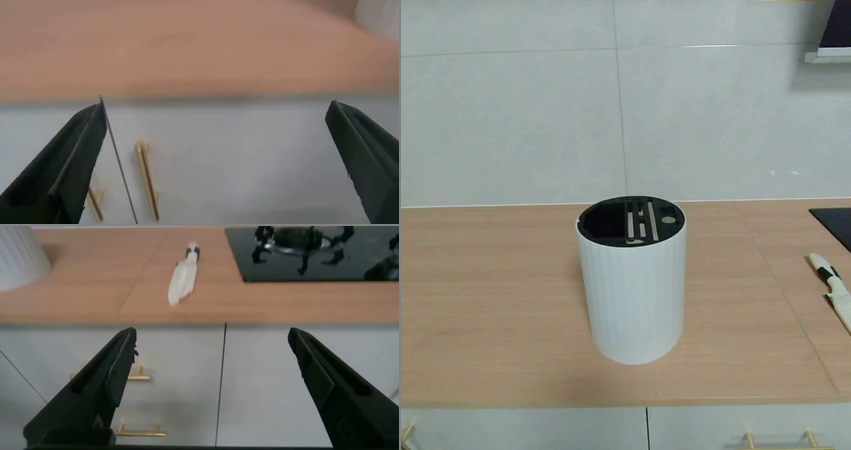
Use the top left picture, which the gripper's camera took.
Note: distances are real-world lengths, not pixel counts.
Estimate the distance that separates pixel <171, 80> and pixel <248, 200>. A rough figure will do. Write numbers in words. twenty-three centimetres
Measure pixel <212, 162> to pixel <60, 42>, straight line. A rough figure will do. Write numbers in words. twenty-four centimetres
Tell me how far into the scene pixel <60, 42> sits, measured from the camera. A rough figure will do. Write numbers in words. thirty-six centimetres
